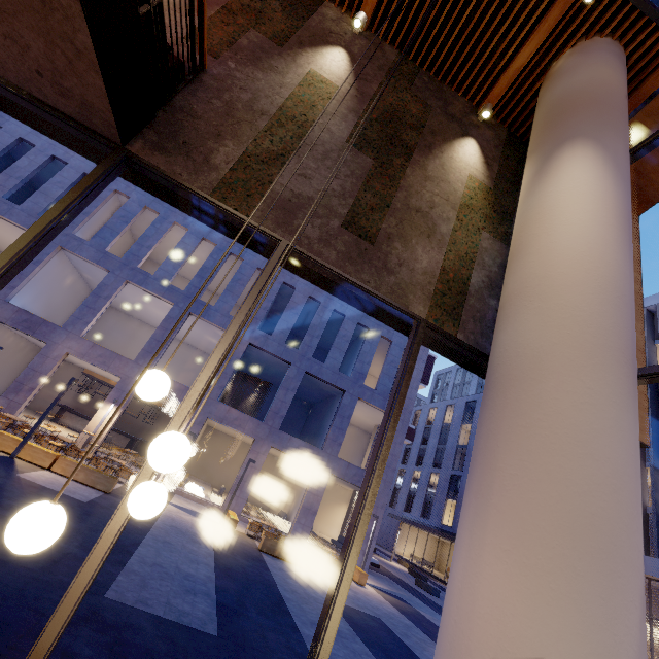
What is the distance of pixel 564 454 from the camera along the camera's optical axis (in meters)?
2.39

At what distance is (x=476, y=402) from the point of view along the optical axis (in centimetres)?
4147

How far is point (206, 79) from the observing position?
14.1 feet

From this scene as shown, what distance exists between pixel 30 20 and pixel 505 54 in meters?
6.73

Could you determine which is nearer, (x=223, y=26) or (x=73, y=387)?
(x=223, y=26)

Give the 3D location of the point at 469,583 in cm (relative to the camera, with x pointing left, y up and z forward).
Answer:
(-99, -179, 233)

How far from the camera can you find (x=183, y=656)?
4.76 metres

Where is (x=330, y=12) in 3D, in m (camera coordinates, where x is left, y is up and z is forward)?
(-0.01, 5.45, 5.67)

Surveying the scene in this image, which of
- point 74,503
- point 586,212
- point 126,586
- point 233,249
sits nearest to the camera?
point 586,212

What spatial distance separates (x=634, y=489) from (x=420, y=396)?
6945 cm

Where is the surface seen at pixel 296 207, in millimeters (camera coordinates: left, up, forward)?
(419, 1526, 4121)

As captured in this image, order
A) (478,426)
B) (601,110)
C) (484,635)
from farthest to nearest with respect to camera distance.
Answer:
(601,110) → (478,426) → (484,635)

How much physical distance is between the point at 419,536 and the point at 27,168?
53449mm

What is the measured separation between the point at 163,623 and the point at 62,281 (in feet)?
73.0

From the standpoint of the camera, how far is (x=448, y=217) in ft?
16.4

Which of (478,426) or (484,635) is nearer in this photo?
(484,635)

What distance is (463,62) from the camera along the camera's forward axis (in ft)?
19.7

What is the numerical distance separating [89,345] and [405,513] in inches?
1641

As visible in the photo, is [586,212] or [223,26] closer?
[586,212]

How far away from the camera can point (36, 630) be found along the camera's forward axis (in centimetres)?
403

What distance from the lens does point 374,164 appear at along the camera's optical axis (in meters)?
4.83

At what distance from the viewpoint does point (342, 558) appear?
10.2 feet

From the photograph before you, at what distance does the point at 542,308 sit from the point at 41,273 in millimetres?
24281
